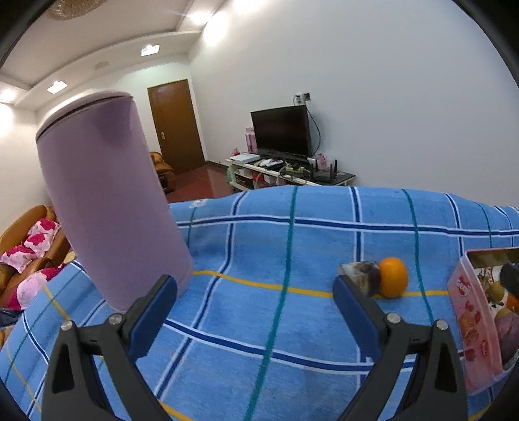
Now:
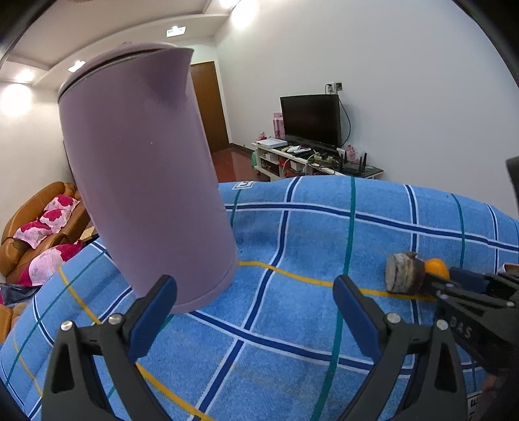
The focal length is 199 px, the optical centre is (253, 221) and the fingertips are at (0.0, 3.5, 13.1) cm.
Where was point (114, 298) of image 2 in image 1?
[91, 308]
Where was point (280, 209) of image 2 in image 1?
[227, 222]
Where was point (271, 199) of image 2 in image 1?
[219, 214]
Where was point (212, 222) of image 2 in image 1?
[162, 237]
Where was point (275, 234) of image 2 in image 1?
[223, 245]
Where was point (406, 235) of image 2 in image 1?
[349, 234]
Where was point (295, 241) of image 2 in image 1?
[240, 249]
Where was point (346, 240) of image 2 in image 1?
[286, 244]
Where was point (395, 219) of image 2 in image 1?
[336, 220]
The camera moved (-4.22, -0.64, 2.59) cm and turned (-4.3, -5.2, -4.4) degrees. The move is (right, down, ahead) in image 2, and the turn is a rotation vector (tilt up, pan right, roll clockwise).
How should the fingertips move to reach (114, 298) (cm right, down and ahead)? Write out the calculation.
In image 1: (91, 308)
Lens distortion: too large to triangulate
Estimated depth ≈ 18.5 cm
Right of the camera ≈ -17.0 cm
Down from the camera ≈ 9.4 cm
Offset = (right, down, depth) - fingertips = (-17.0, 9.4, 18.5) - (0.0, 3.5, 13.1) = (-17.0, 5.9, 5.4) cm
Between the fingers? no
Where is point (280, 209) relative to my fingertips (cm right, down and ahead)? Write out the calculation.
In image 1: (227, 222)
Lens distortion: small
Corrected for the turn = (227, 222) rotated by (4.3, 5.2, 4.4) degrees = (246, 206)
Disparity in x = 246 - 280 = -34 px
Pixels from centre = 246 - 253 = -7 px
Depth = (focal length × move right - pixels from centre × move ahead) / disparity = (199 × (-4.22) - (-7) × 2.59) / (-34) = (-839.78 - (-18.13)) / (-34) = -821.65 / (-34) = 24.2 cm
Right of the camera = (x - centre x) × depth / focal length = (280 - 253) × 24.2 / 199 = 3.3 cm
Down from the camera = (y - centre y) × depth / focal length = (209 - 221) × 24.2 / 199 = -1.5 cm
Offset = (right, down, depth) - fingertips = (3.3, -1.5, 24.2) - (0.0, 3.5, 13.1) = (3.3, -5.0, 11.1) cm
Between the fingers? no
